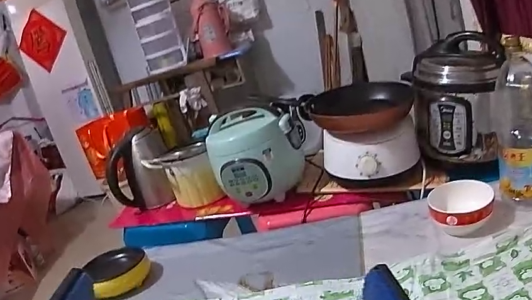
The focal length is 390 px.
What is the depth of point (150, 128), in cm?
110.8
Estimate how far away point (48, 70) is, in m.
2.33
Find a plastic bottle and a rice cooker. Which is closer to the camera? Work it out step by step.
Plastic bottle: pixel (519, 95), depth ≈ 51.0 cm
Rice cooker: pixel (254, 158), depth ≈ 82.8 cm
Comparison: 51.0 < 82.8
Closer to the camera: plastic bottle
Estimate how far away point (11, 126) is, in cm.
271.4
